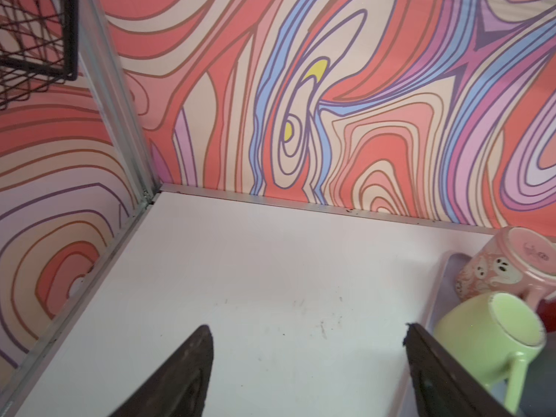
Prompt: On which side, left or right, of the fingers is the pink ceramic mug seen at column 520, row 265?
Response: Right

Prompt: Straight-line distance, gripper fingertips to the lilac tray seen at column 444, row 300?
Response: 37.6 cm

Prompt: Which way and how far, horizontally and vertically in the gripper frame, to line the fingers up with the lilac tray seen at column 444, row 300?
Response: 21.5 cm right; 21.9 cm down

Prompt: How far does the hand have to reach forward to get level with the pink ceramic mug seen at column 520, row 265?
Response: 17.7 cm

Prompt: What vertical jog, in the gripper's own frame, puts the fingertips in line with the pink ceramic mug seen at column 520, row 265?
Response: 11.9 cm down

